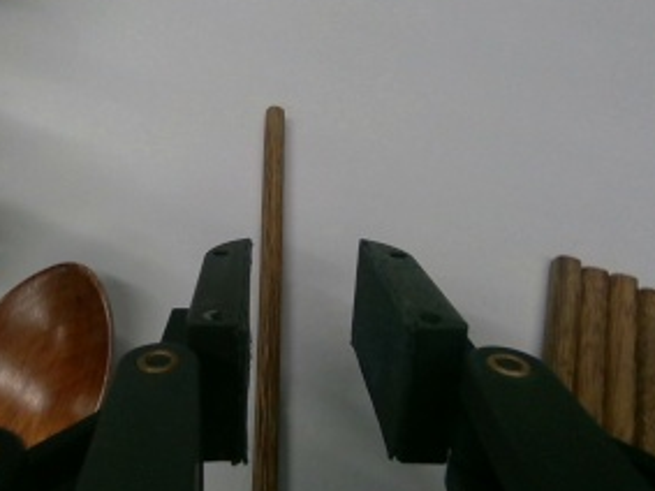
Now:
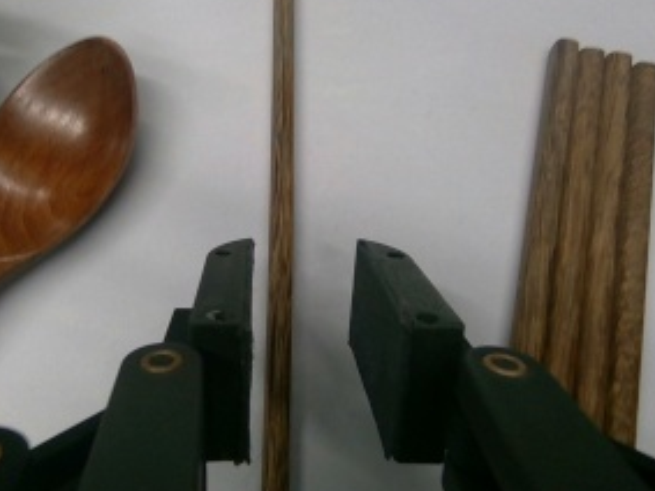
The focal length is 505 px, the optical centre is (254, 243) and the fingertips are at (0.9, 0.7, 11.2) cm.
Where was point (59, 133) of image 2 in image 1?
[30, 363]
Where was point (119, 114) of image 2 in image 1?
[97, 345]
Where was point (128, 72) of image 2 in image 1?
[101, 295]
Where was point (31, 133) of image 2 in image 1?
[1, 362]
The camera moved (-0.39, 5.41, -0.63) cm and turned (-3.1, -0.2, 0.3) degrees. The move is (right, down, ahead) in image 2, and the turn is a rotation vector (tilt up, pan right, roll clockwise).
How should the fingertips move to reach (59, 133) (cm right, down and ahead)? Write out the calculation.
Match in image 1: (30, 363)
Lens distortion: small
Without the rotation = (30, 363) rotated by (3.1, 0.2, -0.3) degrees = (35, 335)
Shift in y = 335 - 133 = 202 px
Pixels from centre = 335 - 243 = 92 px
Depth = (focal length * move down - pixels from centre * move ahead) / shift = (505 * 5.41 - 92 * (-0.63)) / 202 = (2732.05 - (-57.96)) / 202 = 2790.01 / 202 = 13.8 cm
Right of the camera = (x - centre x) * depth / focal length = (59 - 254) * 13.8 / 505 = -5.3 cm
Down from the camera = (y - centre y) * depth / focal length = (133 - 243) * 13.8 / 505 = -3.0 cm
From the fingertips = (right, down, depth) - fingertips = (-5.3, -3.0, 13.8) - (0.9, 0.7, 11.2) = (-6.2, -3.7, 2.6) cm
Between the fingers? no
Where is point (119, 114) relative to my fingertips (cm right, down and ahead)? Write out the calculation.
Match in image 1: (97, 345)
Lens distortion: small
Without the rotation = (97, 345) rotated by (3.1, 0.2, -0.3) degrees = (101, 318)
Shift in y = 318 - 114 = 204 px
Pixels from centre = 318 - 243 = 75 px
Depth = (focal length * move down - pixels from centre * move ahead) / shift = (505 * 5.41 - 75 * (-0.63)) / 204 = (2732.05 - (-47.25)) / 204 = 2779.3 / 204 = 13.6 cm
Right of the camera = (x - centre x) * depth / focal length = (119 - 254) * 13.6 / 505 = -3.6 cm
Down from the camera = (y - centre y) * depth / focal length = (114 - 243) * 13.6 / 505 = -3.5 cm
From the fingertips = (right, down, depth) - fingertips = (-3.6, -3.5, 13.6) - (0.9, 0.7, 11.2) = (-4.5, -4.2, 2.4) cm
Between the fingers? no
